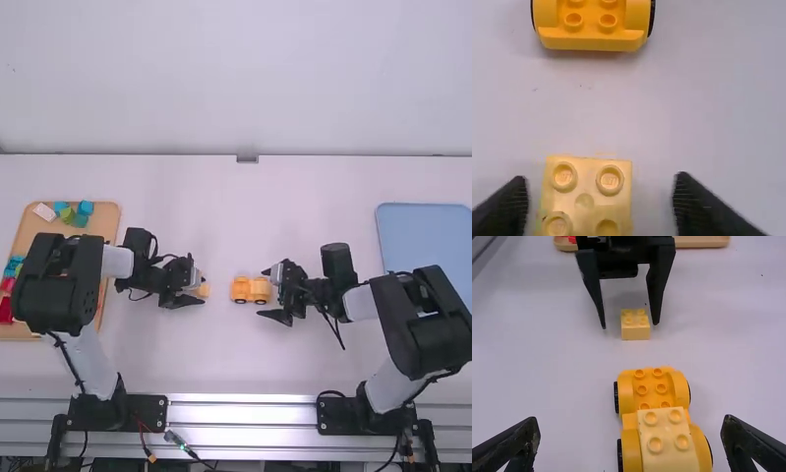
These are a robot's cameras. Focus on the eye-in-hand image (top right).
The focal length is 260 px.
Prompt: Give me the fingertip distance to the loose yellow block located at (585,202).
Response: 0.009 m.

